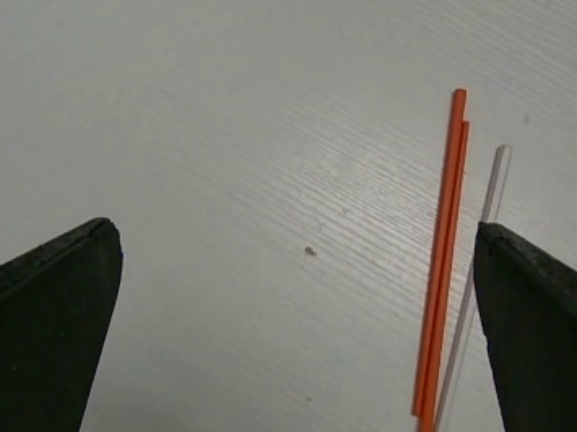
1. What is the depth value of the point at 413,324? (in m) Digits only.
0.358
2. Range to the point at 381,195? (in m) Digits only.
0.369
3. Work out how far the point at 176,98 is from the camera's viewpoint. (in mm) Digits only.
380
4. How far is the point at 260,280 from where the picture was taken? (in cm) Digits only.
36.2
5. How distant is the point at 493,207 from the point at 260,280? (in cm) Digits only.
13.9
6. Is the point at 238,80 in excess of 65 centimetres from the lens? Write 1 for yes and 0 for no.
0
